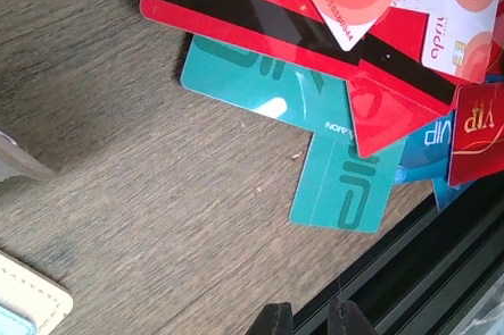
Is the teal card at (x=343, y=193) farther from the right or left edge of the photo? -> left
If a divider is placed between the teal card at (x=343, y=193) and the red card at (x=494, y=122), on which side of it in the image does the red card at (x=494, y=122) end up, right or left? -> right
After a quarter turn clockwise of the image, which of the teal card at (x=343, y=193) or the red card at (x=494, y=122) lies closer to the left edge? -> the teal card
